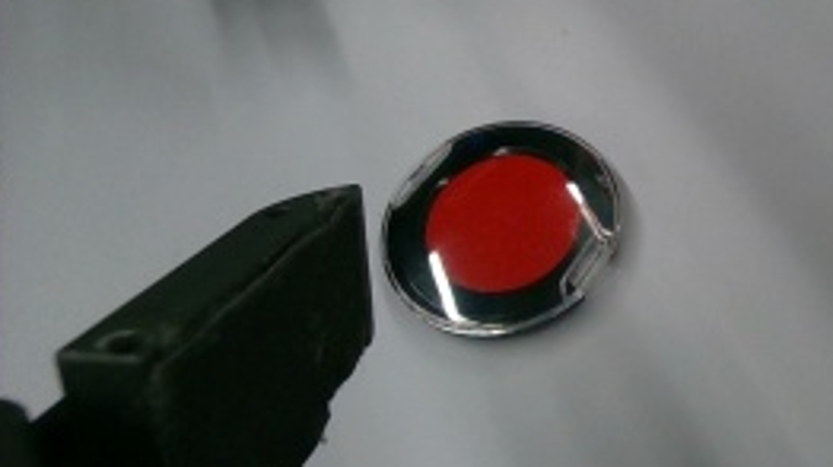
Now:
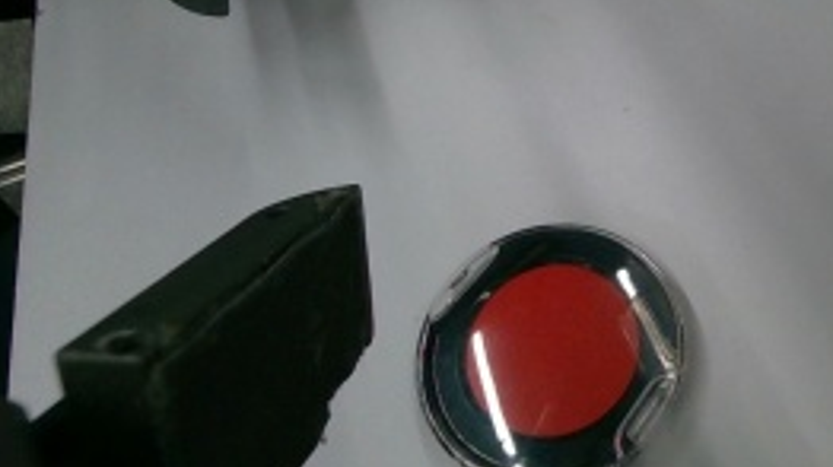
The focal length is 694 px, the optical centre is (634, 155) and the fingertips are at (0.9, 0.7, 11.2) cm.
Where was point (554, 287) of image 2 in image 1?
[503, 173]
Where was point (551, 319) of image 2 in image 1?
[501, 198]
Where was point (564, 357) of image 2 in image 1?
[512, 228]
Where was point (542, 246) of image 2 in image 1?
[492, 141]
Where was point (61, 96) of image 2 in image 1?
[28, 58]
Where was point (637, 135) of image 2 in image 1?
[576, 52]
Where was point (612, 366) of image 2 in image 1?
[554, 234]
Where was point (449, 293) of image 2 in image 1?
[409, 184]
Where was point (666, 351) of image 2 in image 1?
[603, 219]
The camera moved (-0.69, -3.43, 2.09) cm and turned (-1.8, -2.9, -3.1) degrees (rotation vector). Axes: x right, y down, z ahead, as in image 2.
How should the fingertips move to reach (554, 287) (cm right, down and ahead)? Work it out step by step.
Same point in image 1: (503, 173)
Lens distortion: small
Corrected for the turn = (503, 173) rotated by (1.8, 2.9, 3.1) degrees = (539, 145)
Shift in y = 145 - 287 = -142 px
Pixels from centre = 145 - 155 = -10 px
Depth = (focal length * move down - pixels from centre * move ahead) / shift = (694 * (-3.43) - (-10) * 2.09) / (-142) = (-2380.42 - (-20.9)) / (-142) = -2359.52 / (-142) = 16.6 cm
Right of the camera = (x - centre x) * depth / focal length = (554 - 634) * 16.6 / 694 = -1.9 cm
Down from the camera = (y - centre y) * depth / focal length = (287 - 155) * 16.6 / 694 = 3.2 cm
Offset = (right, down, depth) - fingertips = (-1.9, 3.2, 16.6) - (0.9, 0.7, 11.2) = (-2.8, 2.5, 5.4) cm
Between the fingers? no
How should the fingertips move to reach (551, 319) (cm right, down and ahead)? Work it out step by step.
Same point in image 1: (501, 198)
Lens distortion: small
Corrected for the turn = (501, 198) rotated by (1.8, 2.9, 3.1) degrees = (536, 170)
Shift in y = 170 - 319 = -149 px
Pixels from centre = 170 - 155 = 15 px
Depth = (focal length * move down - pixels from centre * move ahead) / shift = (694 * (-3.43) - 15 * 2.09) / (-149) = (-2380.42 - 31.35) / (-149) = -2411.77 / (-149) = 16.2 cm
Right of the camera = (x - centre x) * depth / focal length = (551 - 634) * 16.2 / 694 = -1.9 cm
Down from the camera = (y - centre y) * depth / focal length = (319 - 155) * 16.2 / 694 = 3.8 cm
Offset = (right, down, depth) - fingertips = (-1.9, 3.8, 16.2) - (0.9, 0.7, 11.2) = (-2.8, 3.1, 5.0) cm
Between the fingers? no
